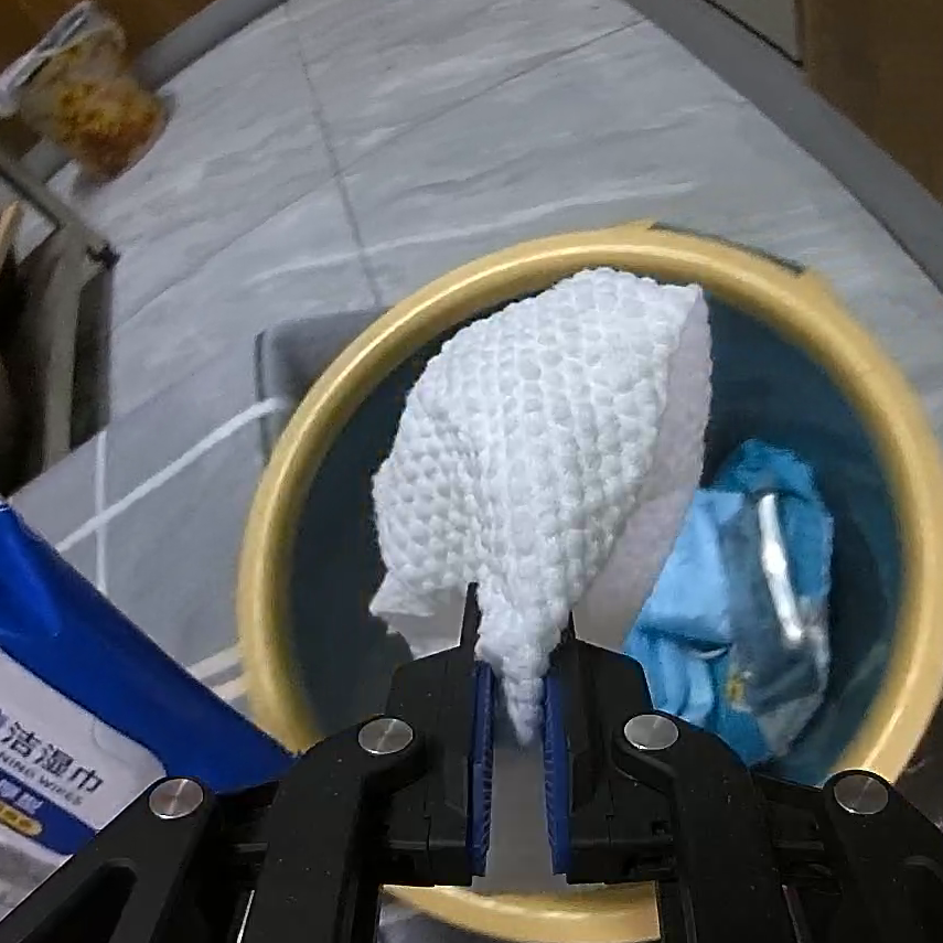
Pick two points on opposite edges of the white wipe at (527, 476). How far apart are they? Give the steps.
Physical span ≈ 5.4 cm
Endpoints: (401, 419), (672, 542)
Span in the image = √((672 − 401)² + (542 − 419)²) = 298 px
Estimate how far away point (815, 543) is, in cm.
27.2
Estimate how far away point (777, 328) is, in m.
0.237
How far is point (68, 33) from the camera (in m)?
0.830
